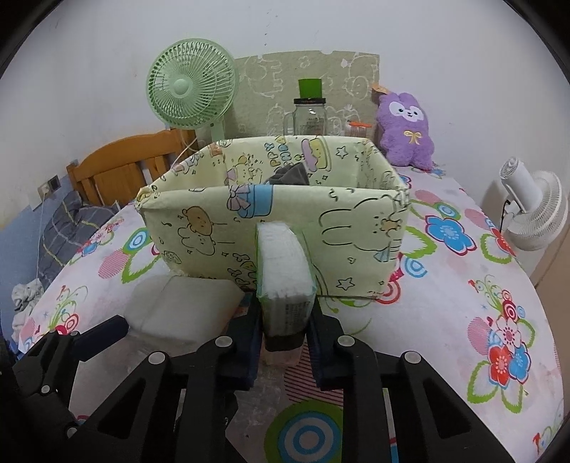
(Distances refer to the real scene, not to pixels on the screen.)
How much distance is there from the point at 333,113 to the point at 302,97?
156mm

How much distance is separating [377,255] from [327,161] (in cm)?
14.9

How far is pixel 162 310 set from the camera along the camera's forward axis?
0.421ft

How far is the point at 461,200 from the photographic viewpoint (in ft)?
0.979

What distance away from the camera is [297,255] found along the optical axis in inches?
3.86

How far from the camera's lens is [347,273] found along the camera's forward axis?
153 millimetres

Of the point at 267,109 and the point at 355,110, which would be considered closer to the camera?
the point at 355,110

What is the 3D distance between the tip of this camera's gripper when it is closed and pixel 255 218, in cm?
5.6

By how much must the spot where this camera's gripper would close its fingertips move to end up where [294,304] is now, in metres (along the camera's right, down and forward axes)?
(0.003, -0.013, -0.047)

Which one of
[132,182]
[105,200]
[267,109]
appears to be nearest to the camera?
[267,109]

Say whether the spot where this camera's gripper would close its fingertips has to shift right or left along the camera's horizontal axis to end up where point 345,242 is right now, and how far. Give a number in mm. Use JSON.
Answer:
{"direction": "right", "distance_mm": 38}

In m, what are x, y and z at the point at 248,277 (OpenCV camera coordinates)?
(-0.028, 0.027, 0.173)

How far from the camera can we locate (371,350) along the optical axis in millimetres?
69

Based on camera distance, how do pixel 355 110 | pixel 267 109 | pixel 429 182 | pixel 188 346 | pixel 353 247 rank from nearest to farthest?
pixel 188 346 < pixel 353 247 < pixel 429 182 < pixel 355 110 < pixel 267 109

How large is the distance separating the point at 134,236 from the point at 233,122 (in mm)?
472

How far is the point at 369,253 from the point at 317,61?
22.42 inches

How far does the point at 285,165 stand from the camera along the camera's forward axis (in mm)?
251

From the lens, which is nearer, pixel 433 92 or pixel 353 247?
pixel 353 247

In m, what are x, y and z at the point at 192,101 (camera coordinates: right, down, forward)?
(-0.184, -0.290, 0.350)

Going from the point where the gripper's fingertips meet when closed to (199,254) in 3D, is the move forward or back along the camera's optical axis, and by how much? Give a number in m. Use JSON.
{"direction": "forward", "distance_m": 0.035}

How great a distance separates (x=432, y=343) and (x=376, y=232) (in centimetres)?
10.4

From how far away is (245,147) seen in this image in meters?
0.249

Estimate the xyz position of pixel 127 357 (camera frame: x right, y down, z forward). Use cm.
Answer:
(-13.6, 9.9, 13.6)

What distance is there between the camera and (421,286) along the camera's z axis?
0.174 m

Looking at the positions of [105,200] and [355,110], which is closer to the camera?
[355,110]

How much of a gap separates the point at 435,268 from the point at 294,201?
0.569 feet

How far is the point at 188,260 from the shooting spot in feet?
0.561
